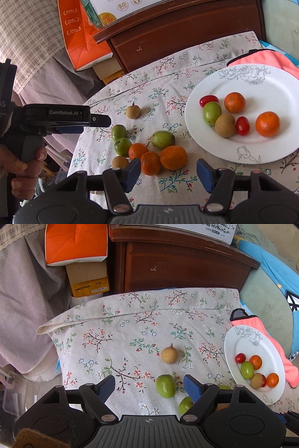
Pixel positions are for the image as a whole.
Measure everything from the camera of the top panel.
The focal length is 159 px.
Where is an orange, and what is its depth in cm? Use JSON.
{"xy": [173, 154], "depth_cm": 18.4}
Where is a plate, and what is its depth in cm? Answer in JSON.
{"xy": [298, 83], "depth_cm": 18.2}
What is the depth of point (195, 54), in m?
0.366
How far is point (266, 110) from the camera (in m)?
0.196
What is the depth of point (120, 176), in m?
0.091
